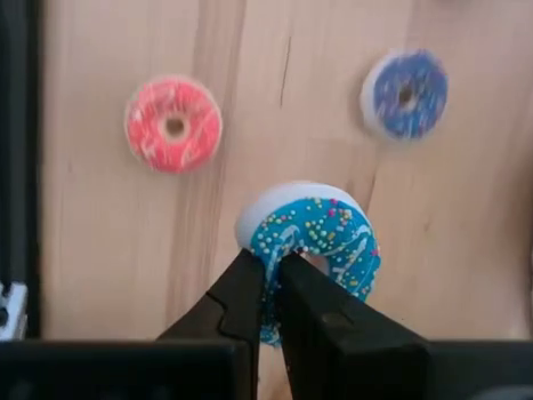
1. Verify: width of the pink donut at (172,110) > 3 cm?
Yes
2. For the log: distance between the pink donut at (172,110) and the small blue-iced donut at (403,97)?
12.2 cm
3. Planning a pinch grasp on the small blue-iced donut at (403,97): how wide is it?
4.8 cm
4. The small blue-iced donut at (403,97) is how far from the camera?
19.6 cm
5. Depth to the pink donut at (172,110), please.
17.8 cm
